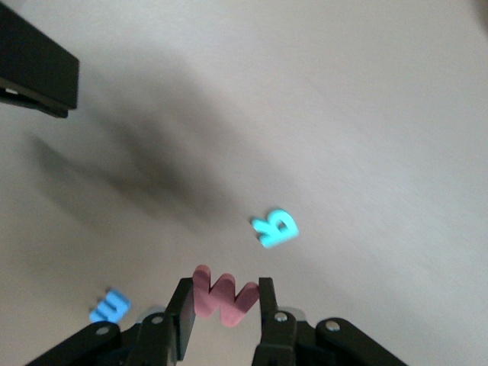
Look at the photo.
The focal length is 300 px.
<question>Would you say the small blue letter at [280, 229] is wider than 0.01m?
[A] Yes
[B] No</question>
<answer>A</answer>
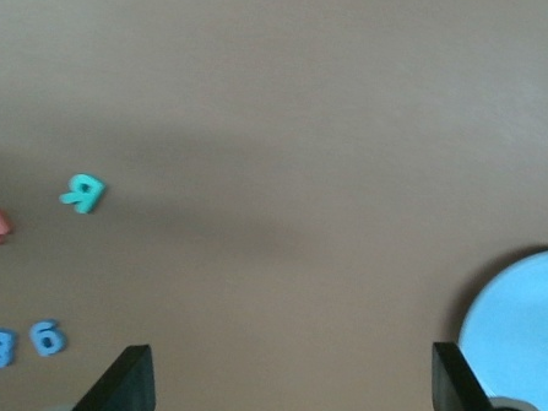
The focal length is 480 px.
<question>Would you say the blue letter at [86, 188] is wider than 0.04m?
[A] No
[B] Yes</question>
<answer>A</answer>
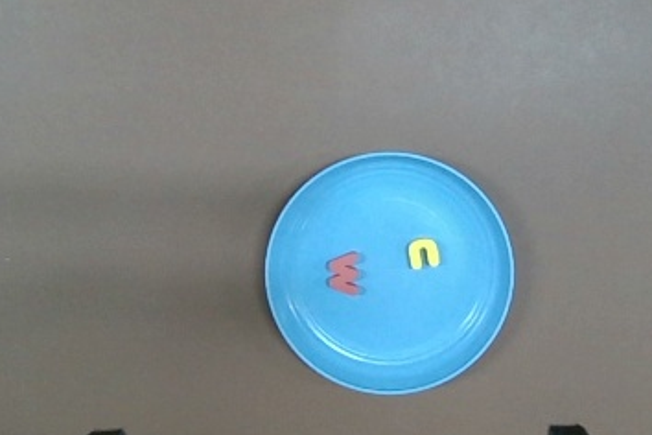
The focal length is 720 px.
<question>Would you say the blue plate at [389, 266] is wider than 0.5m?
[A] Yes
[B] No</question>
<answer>B</answer>
